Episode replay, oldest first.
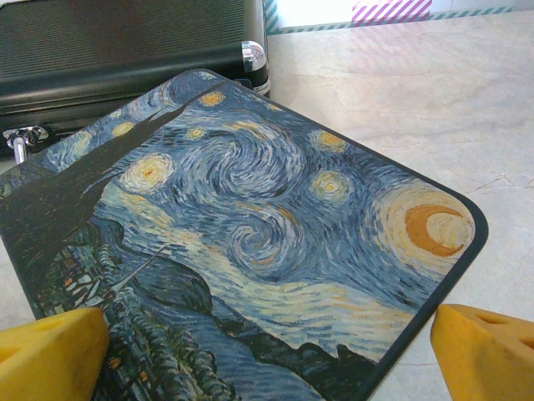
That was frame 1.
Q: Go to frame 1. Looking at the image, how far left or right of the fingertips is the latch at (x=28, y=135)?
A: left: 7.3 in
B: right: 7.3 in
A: A: left: 7.3 in
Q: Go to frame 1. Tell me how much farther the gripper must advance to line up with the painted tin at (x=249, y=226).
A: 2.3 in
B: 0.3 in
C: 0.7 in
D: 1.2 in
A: D: 1.2 in
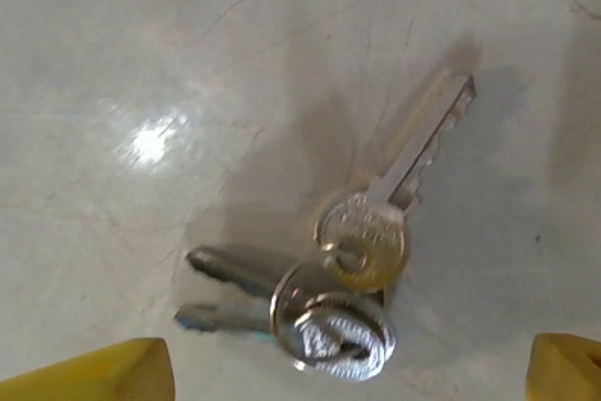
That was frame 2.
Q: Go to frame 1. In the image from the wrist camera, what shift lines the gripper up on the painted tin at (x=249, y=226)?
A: Left: 0.2 in, up: 0.6 in.
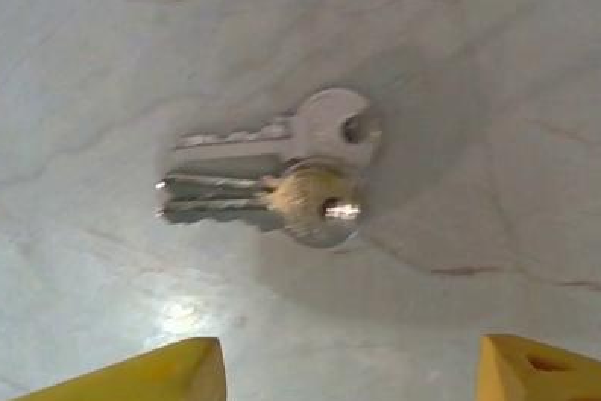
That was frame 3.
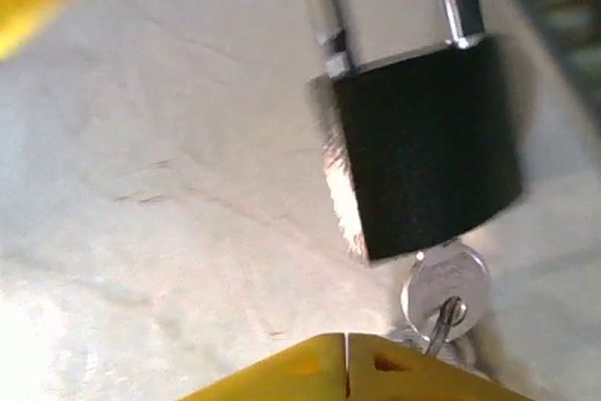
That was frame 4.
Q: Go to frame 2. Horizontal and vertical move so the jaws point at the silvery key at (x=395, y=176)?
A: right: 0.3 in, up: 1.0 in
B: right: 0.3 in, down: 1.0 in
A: A: right: 0.3 in, up: 1.0 in
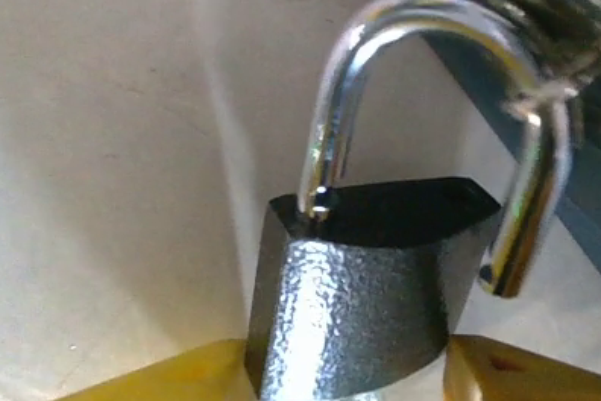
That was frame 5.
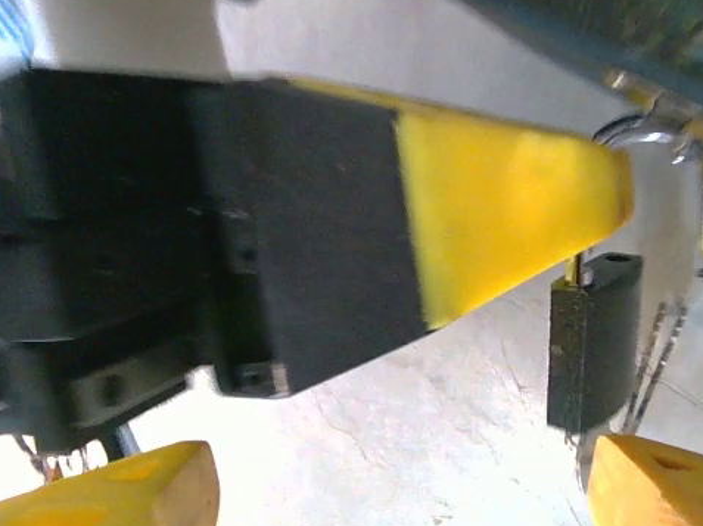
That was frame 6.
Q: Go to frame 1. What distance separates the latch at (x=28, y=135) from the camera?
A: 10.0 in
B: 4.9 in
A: A: 10.0 in
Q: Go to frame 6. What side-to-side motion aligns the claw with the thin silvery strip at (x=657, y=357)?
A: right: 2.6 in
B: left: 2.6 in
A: A: right: 2.6 in
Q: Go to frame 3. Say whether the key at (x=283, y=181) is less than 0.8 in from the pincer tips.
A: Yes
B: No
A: B: No
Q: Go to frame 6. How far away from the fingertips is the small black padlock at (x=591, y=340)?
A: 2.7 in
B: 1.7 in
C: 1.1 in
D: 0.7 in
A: B: 1.7 in
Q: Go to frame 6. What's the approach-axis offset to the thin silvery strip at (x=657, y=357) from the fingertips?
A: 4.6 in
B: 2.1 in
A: B: 2.1 in
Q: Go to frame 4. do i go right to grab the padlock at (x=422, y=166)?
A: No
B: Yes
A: B: Yes
